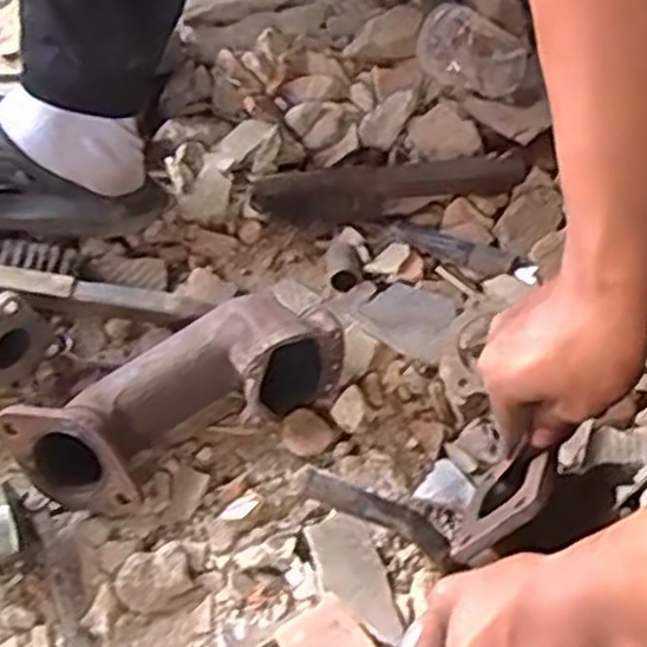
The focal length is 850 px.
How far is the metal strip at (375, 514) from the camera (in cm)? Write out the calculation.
Edges: (301, 472), (450, 551)
Real size ~ 9.6 cm
Size in pixels = sqrt((450 - 301)**2 + (551 - 472)**2) = 169 px
Distance from the camera = focal length * real size / size in pixels = 850 * 9.6 / 169 = 48.3 cm
